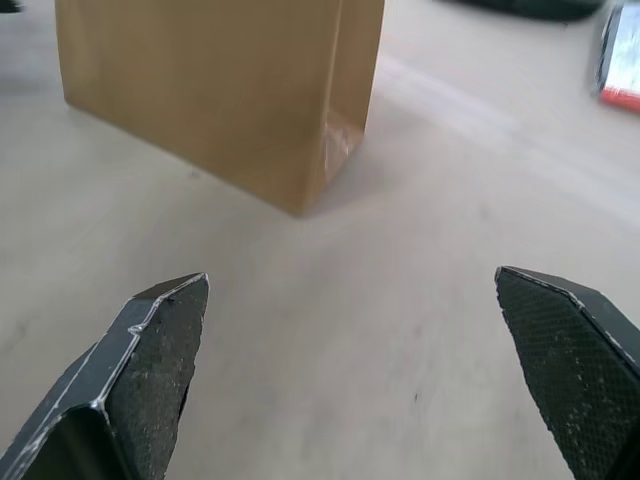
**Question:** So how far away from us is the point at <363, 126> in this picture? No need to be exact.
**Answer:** 27 cm.

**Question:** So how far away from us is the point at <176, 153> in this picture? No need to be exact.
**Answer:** 24 cm.

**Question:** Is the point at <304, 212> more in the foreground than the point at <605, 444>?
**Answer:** No.

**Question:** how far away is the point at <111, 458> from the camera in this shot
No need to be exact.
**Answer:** 6 cm.

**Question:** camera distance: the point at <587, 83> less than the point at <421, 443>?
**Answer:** No.

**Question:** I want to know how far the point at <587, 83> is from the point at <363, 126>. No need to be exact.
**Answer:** 24 cm.

